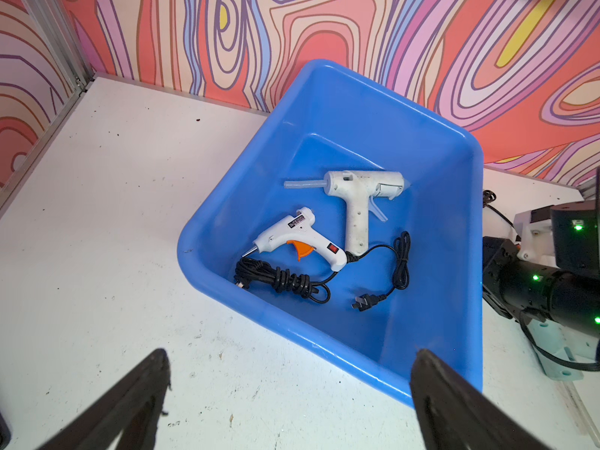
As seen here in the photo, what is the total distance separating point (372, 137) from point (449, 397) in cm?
44.7

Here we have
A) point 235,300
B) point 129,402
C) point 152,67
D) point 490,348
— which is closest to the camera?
point 129,402

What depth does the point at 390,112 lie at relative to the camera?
42.9 centimetres

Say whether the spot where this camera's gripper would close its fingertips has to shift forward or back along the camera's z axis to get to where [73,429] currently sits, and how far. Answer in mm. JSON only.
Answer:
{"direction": "back", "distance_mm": 38}

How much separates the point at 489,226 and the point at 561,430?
0.308 meters

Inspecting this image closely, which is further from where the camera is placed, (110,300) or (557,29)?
(557,29)

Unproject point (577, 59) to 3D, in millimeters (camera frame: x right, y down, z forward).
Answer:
(475, -267, 446)

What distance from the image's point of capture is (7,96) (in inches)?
13.62

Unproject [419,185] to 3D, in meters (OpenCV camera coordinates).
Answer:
(0.229, -0.071, 0.492)

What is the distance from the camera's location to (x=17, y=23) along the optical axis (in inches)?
13.54

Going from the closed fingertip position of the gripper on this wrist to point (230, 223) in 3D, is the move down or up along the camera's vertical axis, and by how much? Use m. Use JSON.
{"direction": "up", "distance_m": 0.051}

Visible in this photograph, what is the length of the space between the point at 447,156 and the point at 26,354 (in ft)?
2.052

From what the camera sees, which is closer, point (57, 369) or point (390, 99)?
point (57, 369)

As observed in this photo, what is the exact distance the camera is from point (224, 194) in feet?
0.855

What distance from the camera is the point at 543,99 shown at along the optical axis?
0.506m

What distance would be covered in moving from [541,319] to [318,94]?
16.86 inches

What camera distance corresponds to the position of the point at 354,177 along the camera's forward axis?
43.0 cm

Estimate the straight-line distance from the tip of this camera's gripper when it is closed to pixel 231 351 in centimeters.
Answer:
24.6

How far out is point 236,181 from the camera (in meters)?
0.272

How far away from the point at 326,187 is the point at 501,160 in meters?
0.492

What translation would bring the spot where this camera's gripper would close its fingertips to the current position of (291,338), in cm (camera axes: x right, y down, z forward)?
(-0.4, 4.2, 12.0)

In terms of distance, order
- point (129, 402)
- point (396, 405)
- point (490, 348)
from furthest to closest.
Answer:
point (490, 348) → point (396, 405) → point (129, 402)

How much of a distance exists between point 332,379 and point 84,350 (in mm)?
291

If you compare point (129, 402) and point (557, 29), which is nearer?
point (129, 402)

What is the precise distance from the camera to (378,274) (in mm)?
404

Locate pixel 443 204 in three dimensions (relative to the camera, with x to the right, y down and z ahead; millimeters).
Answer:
(225, -31, 406)

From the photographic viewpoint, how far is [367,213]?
422 mm
